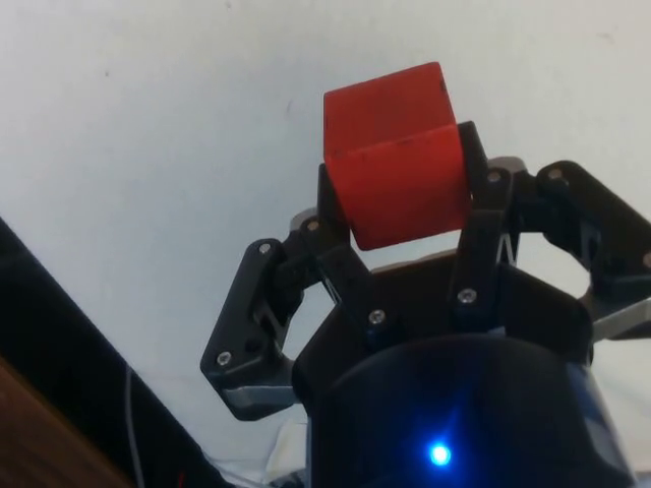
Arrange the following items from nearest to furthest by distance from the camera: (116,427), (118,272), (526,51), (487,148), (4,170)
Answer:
(526,51) → (487,148) → (4,170) → (118,272) → (116,427)

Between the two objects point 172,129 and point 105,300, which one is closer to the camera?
point 172,129

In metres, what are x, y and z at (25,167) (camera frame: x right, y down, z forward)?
(-0.261, -0.076, 0.540)

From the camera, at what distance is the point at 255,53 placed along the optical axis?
17.73 inches

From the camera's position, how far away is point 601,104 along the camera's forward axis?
1.504 feet

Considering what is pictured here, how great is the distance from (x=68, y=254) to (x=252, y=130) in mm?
247

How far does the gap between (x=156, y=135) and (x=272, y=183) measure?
0.333 feet

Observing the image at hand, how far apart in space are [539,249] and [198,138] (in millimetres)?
314

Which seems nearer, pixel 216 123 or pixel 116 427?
pixel 216 123

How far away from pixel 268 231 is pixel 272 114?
4.87 inches

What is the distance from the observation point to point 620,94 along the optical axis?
1.485ft

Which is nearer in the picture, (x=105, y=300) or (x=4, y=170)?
(x=4, y=170)

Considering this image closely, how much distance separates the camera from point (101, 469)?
0.997 meters

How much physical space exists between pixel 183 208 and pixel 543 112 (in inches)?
12.31

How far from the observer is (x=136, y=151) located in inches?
20.44

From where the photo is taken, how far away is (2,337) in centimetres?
98.2

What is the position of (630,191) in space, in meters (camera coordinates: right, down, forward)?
(0.246, -0.052, 0.508)

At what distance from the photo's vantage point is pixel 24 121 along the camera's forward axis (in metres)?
0.508

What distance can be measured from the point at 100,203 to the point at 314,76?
0.238 metres

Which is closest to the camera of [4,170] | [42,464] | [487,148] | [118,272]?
[487,148]

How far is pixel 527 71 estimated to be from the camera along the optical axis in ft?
1.461

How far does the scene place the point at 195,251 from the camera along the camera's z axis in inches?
23.44

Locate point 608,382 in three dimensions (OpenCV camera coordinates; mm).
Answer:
(310, 141, 689)
